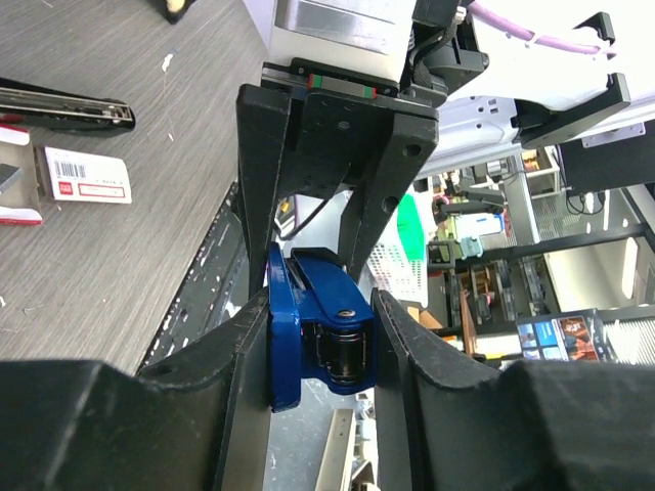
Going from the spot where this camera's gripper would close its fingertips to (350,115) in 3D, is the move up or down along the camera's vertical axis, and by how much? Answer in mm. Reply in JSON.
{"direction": "up", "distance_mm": 75}

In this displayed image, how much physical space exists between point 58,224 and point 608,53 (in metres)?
0.510

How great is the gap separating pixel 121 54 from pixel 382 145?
331 mm

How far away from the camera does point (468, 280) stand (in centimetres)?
489.4

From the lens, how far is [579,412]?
0.106ft

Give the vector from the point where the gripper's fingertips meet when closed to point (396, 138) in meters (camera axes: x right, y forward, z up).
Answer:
(0.032, 0.026, 0.065)

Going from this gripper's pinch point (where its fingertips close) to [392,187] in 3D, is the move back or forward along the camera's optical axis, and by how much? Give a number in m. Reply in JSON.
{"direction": "forward", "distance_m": 0.046}

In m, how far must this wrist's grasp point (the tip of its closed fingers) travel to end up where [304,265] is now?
0.028

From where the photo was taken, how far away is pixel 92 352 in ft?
0.987

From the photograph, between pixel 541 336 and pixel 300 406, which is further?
pixel 541 336

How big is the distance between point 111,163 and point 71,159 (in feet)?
0.117

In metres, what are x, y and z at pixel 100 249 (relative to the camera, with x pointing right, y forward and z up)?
(-0.185, 0.324, -0.002)

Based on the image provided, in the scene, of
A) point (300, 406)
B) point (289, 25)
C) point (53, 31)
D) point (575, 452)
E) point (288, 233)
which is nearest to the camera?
point (575, 452)

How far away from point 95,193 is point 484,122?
16.06 inches

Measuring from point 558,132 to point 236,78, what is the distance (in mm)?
428

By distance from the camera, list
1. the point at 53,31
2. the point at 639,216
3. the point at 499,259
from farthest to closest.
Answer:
the point at 499,259
the point at 639,216
the point at 53,31

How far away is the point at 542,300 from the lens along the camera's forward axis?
4612 millimetres

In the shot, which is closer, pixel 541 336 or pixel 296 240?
pixel 296 240

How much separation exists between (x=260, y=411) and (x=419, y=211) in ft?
3.391

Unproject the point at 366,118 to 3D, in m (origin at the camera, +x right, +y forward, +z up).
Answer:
(0.017, 0.178, 0.057)

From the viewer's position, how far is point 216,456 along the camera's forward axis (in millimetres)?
68

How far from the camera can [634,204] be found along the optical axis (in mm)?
4278

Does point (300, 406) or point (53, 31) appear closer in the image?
point (53, 31)

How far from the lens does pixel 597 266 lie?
4.453 metres

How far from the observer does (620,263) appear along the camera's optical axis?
4299 mm

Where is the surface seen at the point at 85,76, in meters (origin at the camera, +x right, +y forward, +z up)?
(-0.210, 0.343, 0.148)

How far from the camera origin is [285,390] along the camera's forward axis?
0.381 ft
